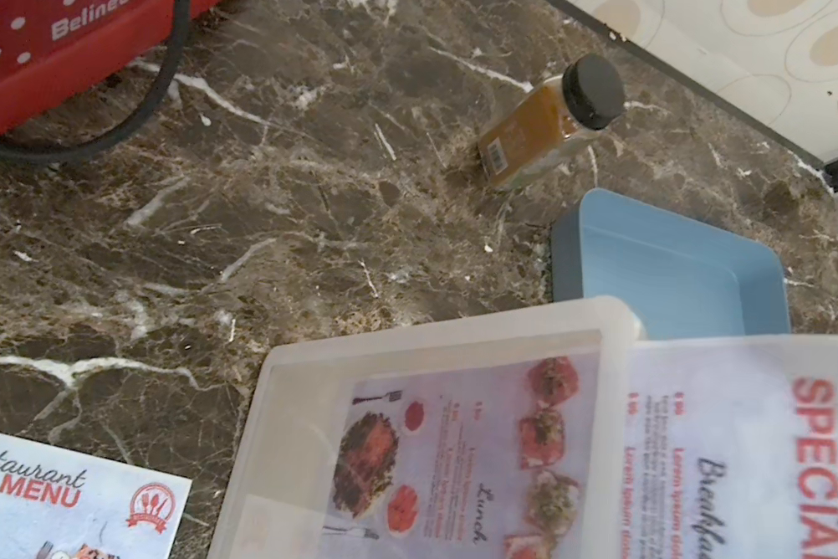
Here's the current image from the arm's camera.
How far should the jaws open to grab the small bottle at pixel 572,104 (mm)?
46 mm

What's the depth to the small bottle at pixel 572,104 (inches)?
14 in

